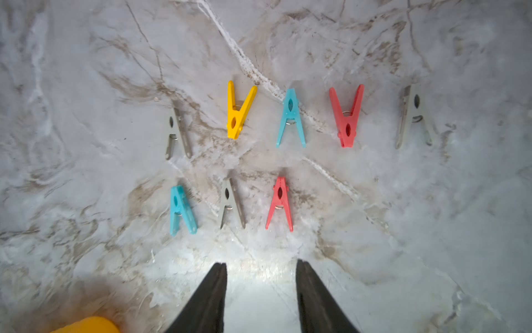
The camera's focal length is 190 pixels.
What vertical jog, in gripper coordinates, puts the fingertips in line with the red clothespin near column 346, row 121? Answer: 43 mm up
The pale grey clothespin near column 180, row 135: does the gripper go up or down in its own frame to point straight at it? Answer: up
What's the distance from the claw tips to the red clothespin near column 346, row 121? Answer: around 145 mm
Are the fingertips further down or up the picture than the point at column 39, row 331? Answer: up
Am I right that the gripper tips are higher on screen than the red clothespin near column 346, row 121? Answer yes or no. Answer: no
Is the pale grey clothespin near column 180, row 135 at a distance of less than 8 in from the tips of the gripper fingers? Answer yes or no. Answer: yes
